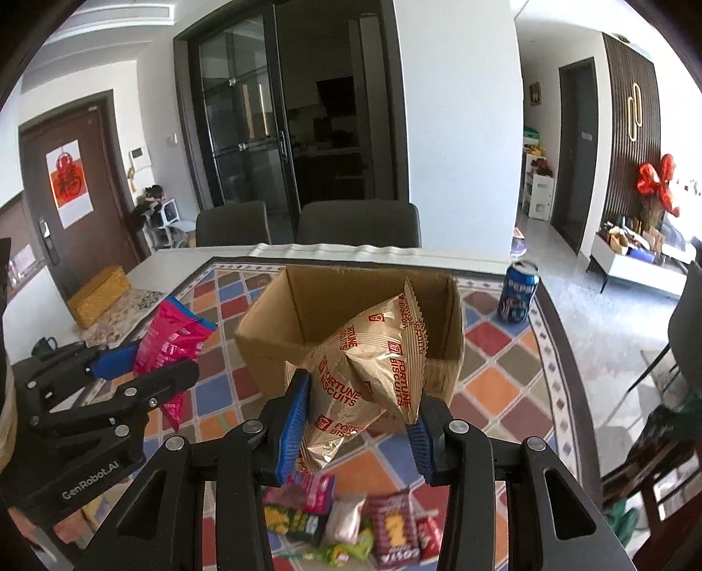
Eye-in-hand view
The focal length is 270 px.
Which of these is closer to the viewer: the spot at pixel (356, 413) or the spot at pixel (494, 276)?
It's the spot at pixel (356, 413).
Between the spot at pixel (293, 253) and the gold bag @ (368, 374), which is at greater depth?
The spot at pixel (293, 253), it's more distant.
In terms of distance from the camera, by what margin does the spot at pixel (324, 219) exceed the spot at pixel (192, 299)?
The spot at pixel (324, 219) is farther by 16.6 cm.
